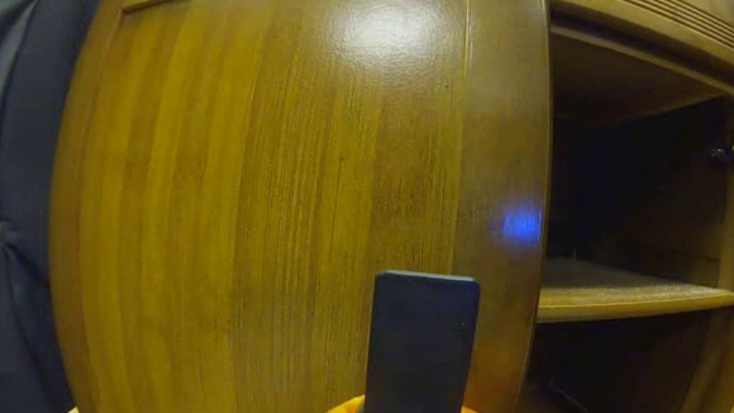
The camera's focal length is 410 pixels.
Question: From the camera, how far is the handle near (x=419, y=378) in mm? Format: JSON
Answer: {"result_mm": 110}

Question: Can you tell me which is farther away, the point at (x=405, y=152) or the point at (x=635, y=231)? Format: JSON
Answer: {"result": "point at (x=635, y=231)"}

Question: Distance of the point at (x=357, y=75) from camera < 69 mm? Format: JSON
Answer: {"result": false}

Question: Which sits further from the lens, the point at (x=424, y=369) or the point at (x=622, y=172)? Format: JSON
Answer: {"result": "point at (x=622, y=172)"}

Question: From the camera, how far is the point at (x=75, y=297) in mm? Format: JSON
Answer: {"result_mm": 186}

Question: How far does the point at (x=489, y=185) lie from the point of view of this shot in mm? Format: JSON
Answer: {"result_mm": 146}

